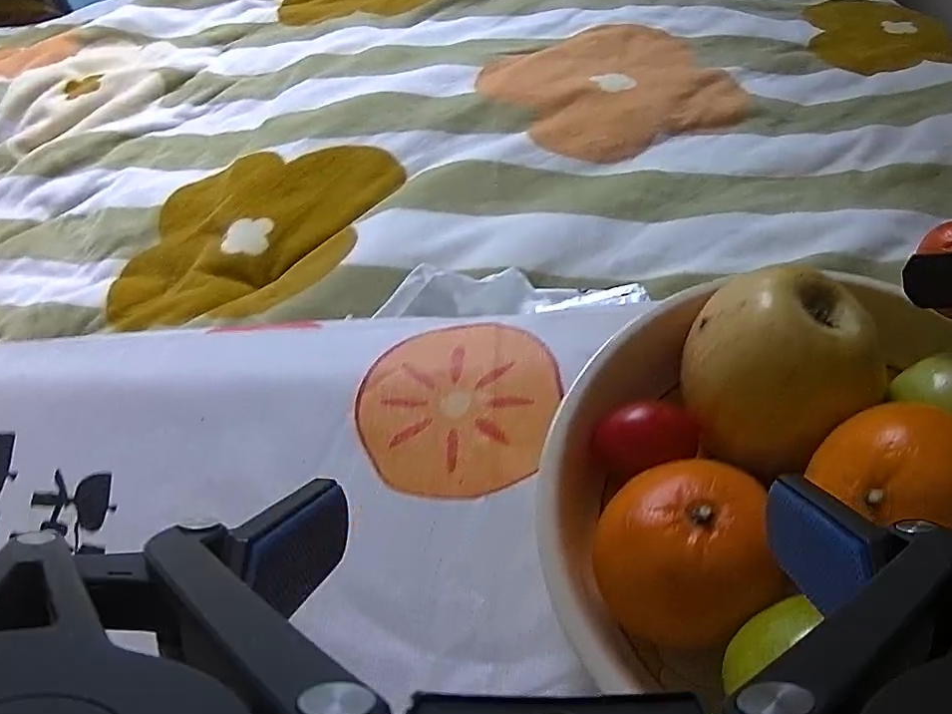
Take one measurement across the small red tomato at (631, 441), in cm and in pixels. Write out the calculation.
Actual size ≈ 3.4 cm
Opposite edges: (595, 454), (693, 419)
Size in pixels = √((693 − 595)² + (454 − 419)²) = 104 px
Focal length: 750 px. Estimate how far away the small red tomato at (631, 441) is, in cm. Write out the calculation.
Distance = focal length × actual size / size in pixels = 750 × 3.4 / 104 = 24.5 cm
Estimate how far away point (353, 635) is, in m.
0.223
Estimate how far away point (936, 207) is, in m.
0.633
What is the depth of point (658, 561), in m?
0.193
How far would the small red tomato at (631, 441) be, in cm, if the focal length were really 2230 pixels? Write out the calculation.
Distance = focal length × actual size / size in pixels = 2230 × 3.4 / 104 = 72.9 cm
